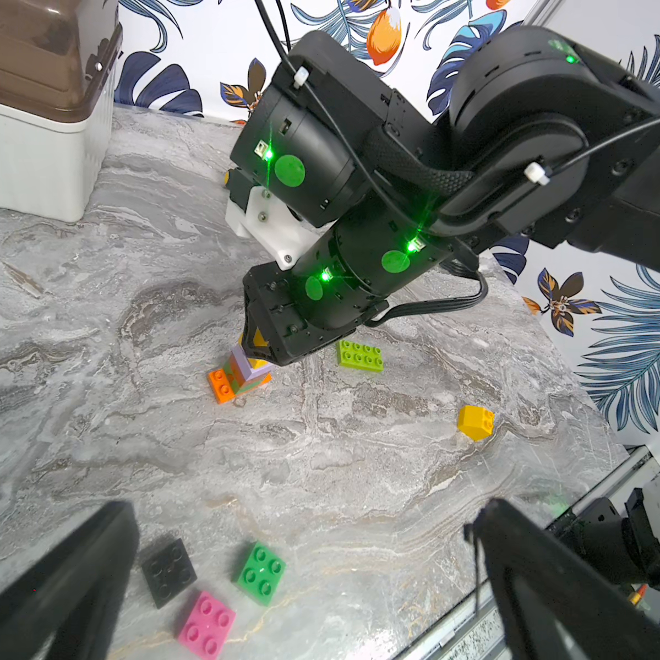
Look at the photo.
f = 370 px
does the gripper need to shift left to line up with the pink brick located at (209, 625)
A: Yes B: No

A

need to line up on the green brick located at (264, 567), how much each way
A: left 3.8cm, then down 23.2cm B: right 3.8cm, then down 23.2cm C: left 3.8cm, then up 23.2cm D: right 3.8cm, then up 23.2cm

A

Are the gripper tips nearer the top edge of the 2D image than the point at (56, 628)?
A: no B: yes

B

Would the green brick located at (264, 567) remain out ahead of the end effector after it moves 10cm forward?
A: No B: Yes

B

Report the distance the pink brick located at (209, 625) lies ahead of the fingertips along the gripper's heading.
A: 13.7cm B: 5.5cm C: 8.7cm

C

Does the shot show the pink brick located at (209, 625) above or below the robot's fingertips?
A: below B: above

A

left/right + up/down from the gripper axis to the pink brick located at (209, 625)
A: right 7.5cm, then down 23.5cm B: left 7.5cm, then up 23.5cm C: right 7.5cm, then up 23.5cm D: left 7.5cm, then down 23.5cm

D

